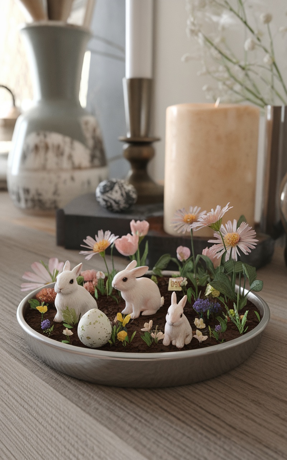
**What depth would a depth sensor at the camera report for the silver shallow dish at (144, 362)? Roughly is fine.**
About 19 inches

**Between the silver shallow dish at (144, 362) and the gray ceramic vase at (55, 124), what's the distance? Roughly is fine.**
About 24 inches

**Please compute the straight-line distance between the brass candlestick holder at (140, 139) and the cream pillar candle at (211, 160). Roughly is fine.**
About 9 inches

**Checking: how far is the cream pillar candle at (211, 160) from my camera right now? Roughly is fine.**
About 29 inches

